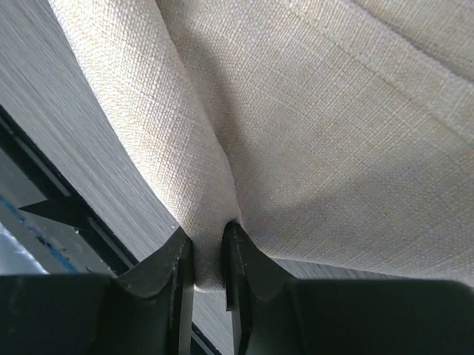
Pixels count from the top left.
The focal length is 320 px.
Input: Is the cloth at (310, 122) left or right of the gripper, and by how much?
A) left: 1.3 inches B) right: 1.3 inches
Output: B) right: 1.3 inches
